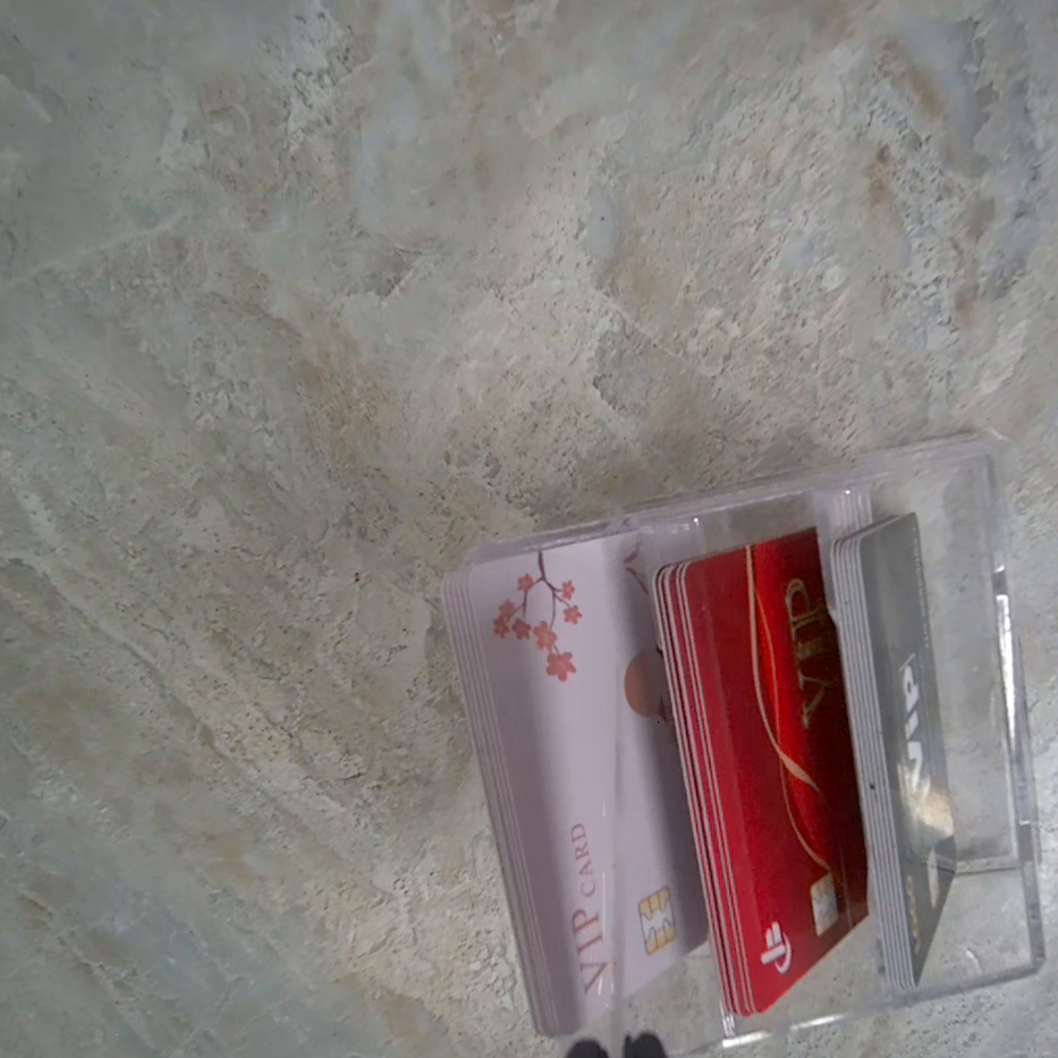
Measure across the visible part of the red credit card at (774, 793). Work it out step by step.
True size ≈ 8.4 cm
Edge pixels: (734, 550), (804, 975)
Size in pixels = √((804 − 734)² + (975 − 550)²) = 431 px
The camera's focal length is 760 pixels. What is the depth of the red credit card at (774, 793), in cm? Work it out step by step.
Distance from the camera = focal length × true size ÷ size in pixels = 760 × 8.4 ÷ 431 = 14.8 cm
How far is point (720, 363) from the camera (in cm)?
19.0
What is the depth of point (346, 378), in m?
0.201
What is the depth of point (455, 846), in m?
0.220
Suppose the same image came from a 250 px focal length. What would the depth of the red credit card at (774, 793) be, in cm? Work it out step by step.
Distance from the camera = focal length × true size ÷ size in pixels = 250 × 8.4 ÷ 431 = 4.9 cm
